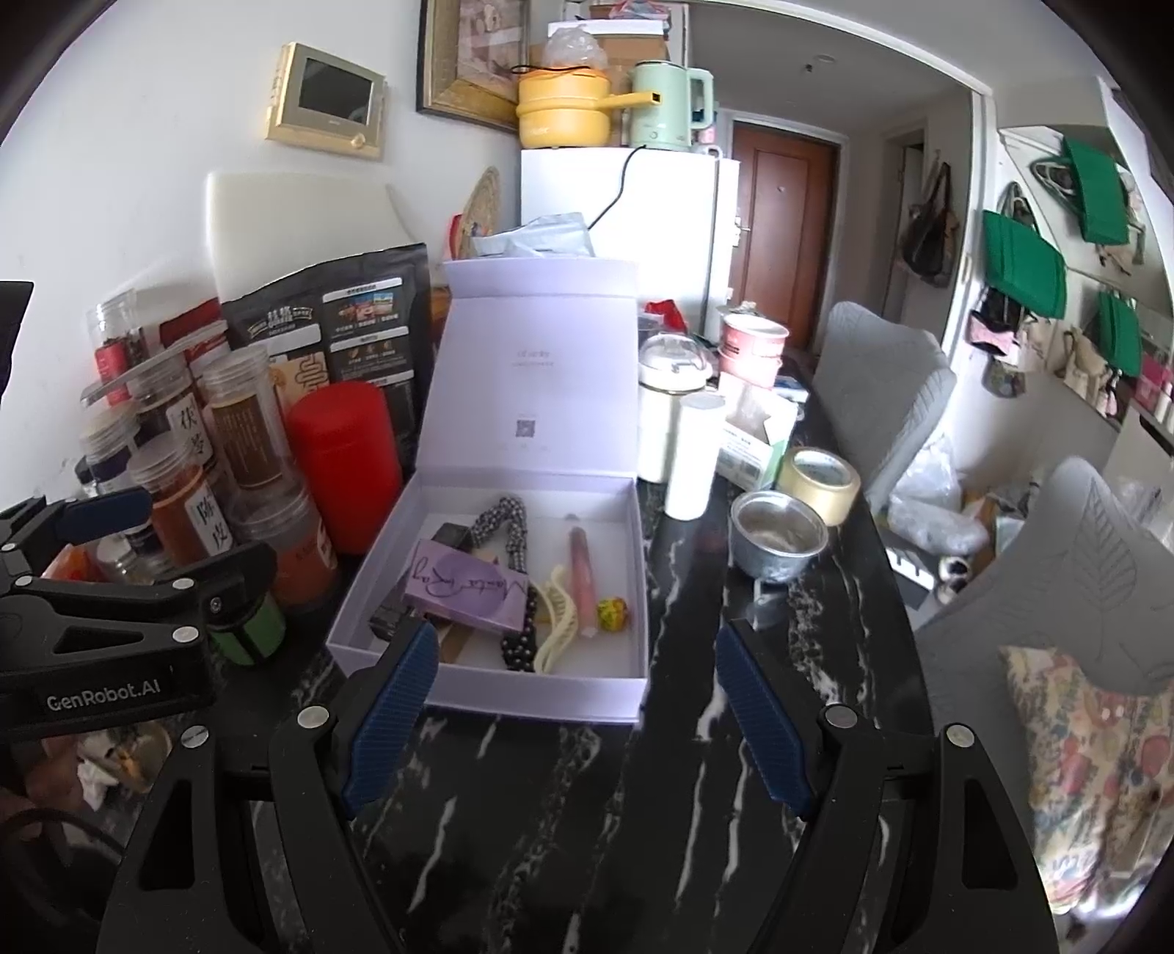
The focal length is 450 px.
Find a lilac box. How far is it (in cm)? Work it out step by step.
Position in the image: (450, 584)
Edges: (410, 569), (525, 609)
Size in the image = sqrt((525 - 410)**2 + (609 - 569)**2) = 122 px
Physical size ~ 8.9 cm
Distance from the camera = focal length * physical size / size in the image = 450 * 8.9 / 122 = 32.8 cm
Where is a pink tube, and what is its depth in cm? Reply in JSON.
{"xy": [580, 561], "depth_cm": 39.4}
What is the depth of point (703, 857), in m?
0.210
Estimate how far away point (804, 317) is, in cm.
332.0
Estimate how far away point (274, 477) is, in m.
0.303
